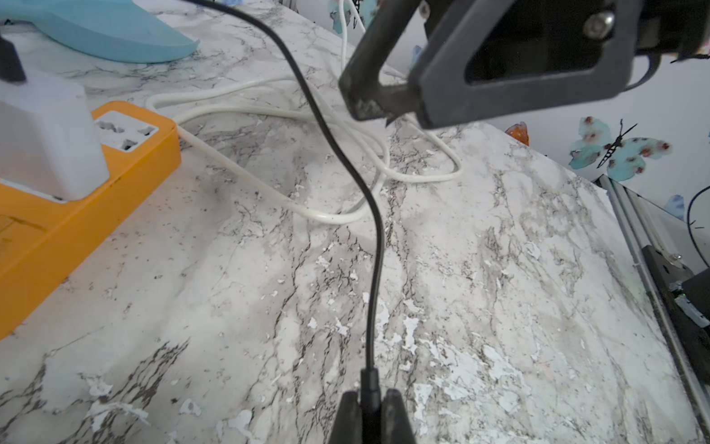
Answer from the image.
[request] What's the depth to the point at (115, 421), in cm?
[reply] Estimated at 13.9 cm.
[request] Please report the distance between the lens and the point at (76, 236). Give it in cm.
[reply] About 17.0 cm from the camera.
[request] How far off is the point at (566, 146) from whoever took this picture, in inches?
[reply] The depth is 23.5 in.
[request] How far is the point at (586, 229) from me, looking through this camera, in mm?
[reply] I'd say 429 mm.
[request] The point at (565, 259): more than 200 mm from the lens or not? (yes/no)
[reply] yes
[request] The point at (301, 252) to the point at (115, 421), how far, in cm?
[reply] Around 13.4 cm.
